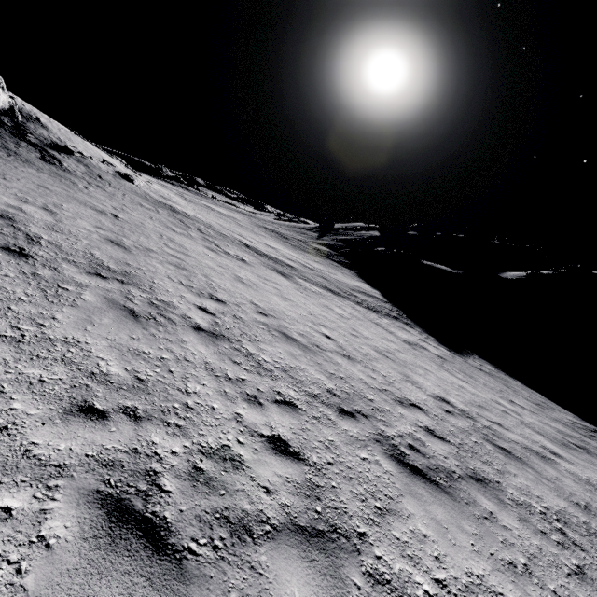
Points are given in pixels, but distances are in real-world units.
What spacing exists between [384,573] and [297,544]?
0.99 meters

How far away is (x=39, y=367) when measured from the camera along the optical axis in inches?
137

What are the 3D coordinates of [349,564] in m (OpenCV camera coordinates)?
(0.50, 2.63, 2.95)

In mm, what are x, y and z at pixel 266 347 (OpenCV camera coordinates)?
(-737, 1121, 6832)

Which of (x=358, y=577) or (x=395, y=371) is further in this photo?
(x=395, y=371)

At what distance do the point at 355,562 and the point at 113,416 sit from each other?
9.76 ft

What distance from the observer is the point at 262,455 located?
3768mm

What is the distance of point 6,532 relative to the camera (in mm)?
2062

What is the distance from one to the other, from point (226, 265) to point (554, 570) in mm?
11967

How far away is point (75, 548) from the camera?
84.5 inches

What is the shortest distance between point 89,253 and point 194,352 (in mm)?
4322

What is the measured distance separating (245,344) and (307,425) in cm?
238

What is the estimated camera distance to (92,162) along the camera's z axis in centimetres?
2011

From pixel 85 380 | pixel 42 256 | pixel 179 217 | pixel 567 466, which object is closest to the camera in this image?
pixel 85 380

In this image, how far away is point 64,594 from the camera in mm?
1916

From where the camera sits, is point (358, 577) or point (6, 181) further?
point (6, 181)

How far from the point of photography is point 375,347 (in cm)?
1106

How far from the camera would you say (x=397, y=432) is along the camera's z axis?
19.4 ft

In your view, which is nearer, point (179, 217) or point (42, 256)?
point (42, 256)

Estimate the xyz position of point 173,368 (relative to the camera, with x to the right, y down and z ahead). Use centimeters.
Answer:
(-192, 108, 458)

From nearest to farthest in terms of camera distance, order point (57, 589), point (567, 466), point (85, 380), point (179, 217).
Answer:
point (57, 589) → point (85, 380) → point (567, 466) → point (179, 217)

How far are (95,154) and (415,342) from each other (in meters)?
26.5

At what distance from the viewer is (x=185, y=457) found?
324 cm
